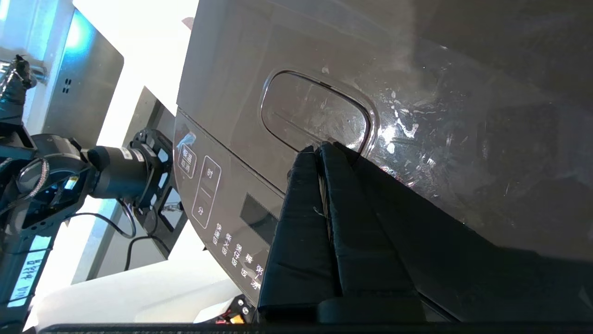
What's the range from the camera to the point at 7,171 (mm)? Roughly is fine. Use a full sentence.

The depth at the point at 7,171 is 375 mm.

What's the range from the camera to the point at 11,168 (mm)? Roughly is fine. Use a full sentence.

The depth at the point at 11,168 is 375 mm.

What's the range from the camera to the point at 428,105 (mm)? Roughly is fine. Use a full sentence.

The depth at the point at 428,105 is 108 mm.

What's the range from the camera to the point at 468,224 (mm)? Roughly is fine. Use a full sentence.

The depth at the point at 468,224 is 107 mm.

